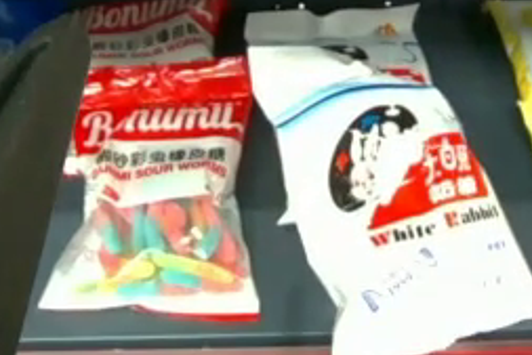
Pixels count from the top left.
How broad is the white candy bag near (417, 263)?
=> 4.6 in
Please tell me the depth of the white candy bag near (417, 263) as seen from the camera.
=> 15.4 in
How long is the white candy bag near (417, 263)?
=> 7.2 in
